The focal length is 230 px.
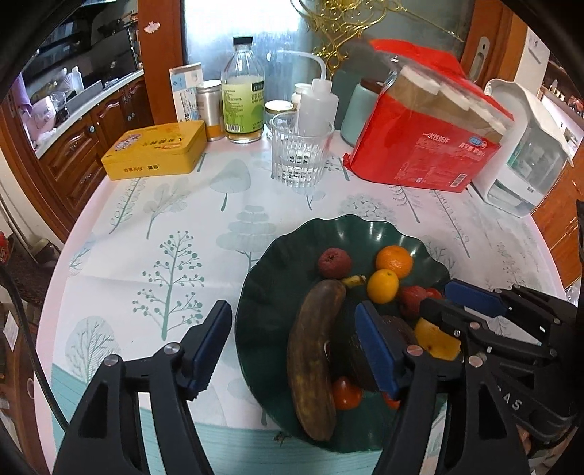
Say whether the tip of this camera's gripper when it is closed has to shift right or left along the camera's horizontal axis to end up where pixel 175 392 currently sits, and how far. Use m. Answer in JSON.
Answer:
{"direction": "left", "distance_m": 0.037}

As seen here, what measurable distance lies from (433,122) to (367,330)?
281mm

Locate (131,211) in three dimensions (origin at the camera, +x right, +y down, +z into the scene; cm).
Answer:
(-23.2, -5.3, 26.4)

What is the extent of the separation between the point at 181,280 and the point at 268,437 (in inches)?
6.98

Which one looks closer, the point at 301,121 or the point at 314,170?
the point at 314,170

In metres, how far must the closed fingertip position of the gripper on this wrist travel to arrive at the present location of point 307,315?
0.051

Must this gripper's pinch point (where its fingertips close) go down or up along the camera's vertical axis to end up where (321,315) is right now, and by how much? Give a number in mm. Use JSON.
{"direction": "down", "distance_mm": 20}

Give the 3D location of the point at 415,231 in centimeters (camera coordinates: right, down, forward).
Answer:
(18.0, -2.4, 28.9)

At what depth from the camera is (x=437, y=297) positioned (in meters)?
0.196

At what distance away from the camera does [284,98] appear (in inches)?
14.38

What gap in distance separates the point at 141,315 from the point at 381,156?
365 millimetres

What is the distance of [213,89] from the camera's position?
0.294 metres

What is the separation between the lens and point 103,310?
0.182 m

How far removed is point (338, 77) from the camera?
365 mm

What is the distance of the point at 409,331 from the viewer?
155 mm

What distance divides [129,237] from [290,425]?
0.279m

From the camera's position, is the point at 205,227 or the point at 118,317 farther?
the point at 205,227

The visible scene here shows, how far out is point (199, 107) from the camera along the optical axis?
1.053 feet

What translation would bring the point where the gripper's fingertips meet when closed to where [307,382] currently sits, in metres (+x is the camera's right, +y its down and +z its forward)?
(0.012, 0.062, 0.012)

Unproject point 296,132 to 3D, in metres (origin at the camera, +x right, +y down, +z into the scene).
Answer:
(0.010, -0.192, 0.339)

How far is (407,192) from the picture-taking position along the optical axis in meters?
0.337

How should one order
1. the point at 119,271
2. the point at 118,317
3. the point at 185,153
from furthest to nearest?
1. the point at 185,153
2. the point at 119,271
3. the point at 118,317

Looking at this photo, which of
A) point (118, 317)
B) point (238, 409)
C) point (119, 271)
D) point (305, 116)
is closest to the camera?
point (238, 409)

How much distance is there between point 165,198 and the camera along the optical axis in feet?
0.922

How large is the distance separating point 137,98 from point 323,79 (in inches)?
66.14

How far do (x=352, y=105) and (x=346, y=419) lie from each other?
1.525 ft

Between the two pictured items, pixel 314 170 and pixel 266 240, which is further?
pixel 314 170
